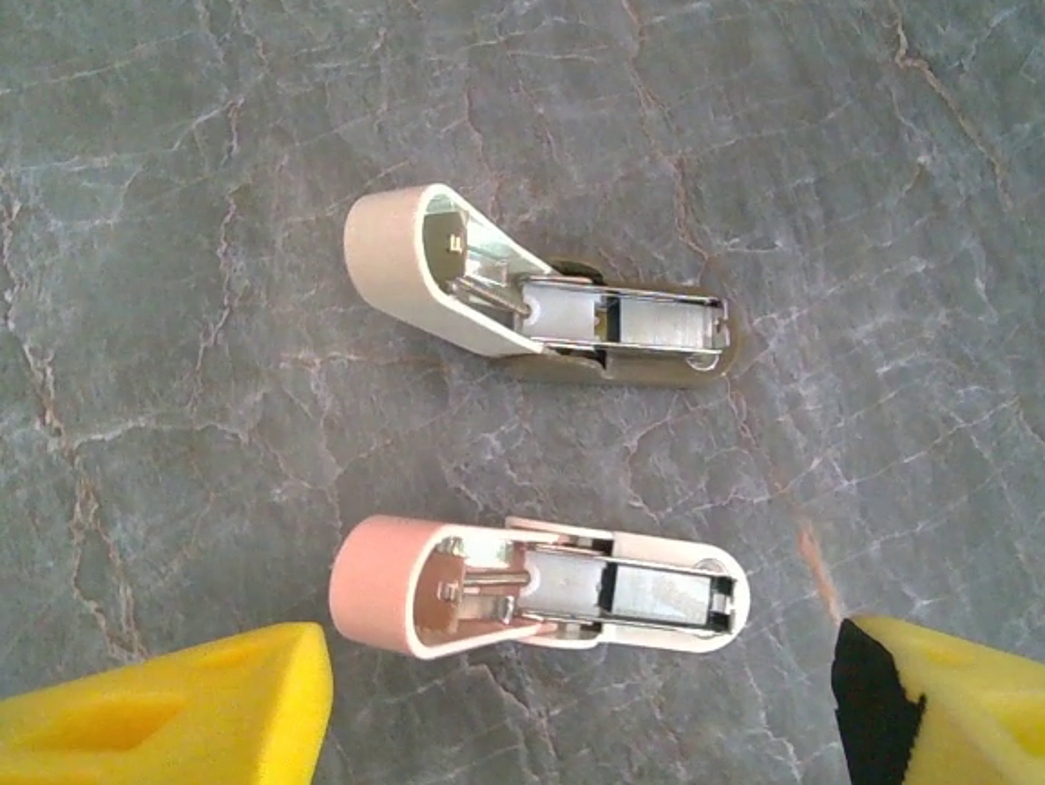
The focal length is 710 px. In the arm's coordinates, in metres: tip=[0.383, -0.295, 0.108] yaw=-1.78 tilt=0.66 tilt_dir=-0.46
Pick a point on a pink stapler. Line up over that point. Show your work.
Pink stapler: at (544, 590)
Going straight down, the gripper lands at: (526, 601)
Gap right in the picture ≈ 0.004 m
Gap up in the picture ≈ 0.002 m
Picture right, in the arm's axes = (cos(yaw), sin(yaw)) = (cos(-1.78), sin(-1.78)) = (-0.208, -0.978)
Picture up, in the arm's axes = (-sin(yaw), cos(yaw)) = (0.978, -0.208)
Move = gap right × picture right + gap up × picture up = 0.004 × (-0.208, -0.978) + 0.002 × (0.978, -0.208) = (0.001, -0.004) m
Target = tip + move = (0.383, -0.295) + (0.001, -0.004) = (0.384, -0.299) m
Length of the move = √(0.001² + (-0.004)²) = 0.004 m
Lined up to begin with (within 0.02 m)? 0.004 < 0.02, so yes
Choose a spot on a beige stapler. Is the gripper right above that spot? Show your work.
Beige stapler: at (544, 300)
Going straight down, the gripper lands at: (526, 601)
Gap right in the picture ≈ 0.003 m
Gap up in the picture ≈ 0.070 m
Picture right, in the arm's axes = (cos(yaw), sin(yaw)) = (cos(-1.78), sin(-1.78)) = (-0.208, -0.978)
Picture up, in the arm's axes = (-sin(yaw), cos(yaw)) = (0.978, -0.208)
Move = gap right × picture right + gap up × picture up = 0.003 × (-0.208, -0.978) + 0.070 × (0.978, -0.208) = (0.068, -0.017) m
Target = tip + move = (0.383, -0.295) + (0.068, -0.017) = (0.451, -0.312) m
Length of the move = √(0.068² + (-0.017)²) = 0.070 m
Lined up (within 0.02 m)? 0.070 ≥ 0.02, so no
